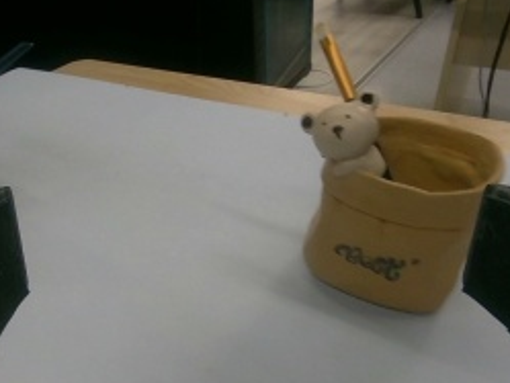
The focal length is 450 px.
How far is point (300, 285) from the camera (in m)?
0.250
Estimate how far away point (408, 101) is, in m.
1.949
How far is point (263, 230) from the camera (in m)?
0.290
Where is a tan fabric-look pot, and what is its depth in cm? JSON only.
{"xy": [398, 238], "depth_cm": 19.9}
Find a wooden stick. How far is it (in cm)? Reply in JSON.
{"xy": [336, 62], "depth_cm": 22.8}
